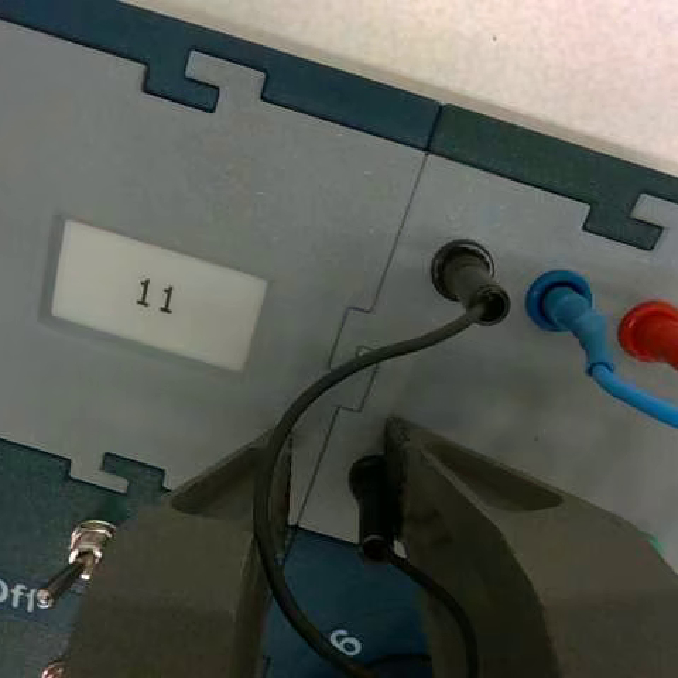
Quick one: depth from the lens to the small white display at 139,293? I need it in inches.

The small white display at 139,293 lies at roughly 5.7in from the camera.

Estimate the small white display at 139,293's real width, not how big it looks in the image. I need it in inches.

The small white display at 139,293 has a width of 1.0in.

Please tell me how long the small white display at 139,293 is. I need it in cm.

Lengthwise, the small white display at 139,293 comes in at around 4.9cm.

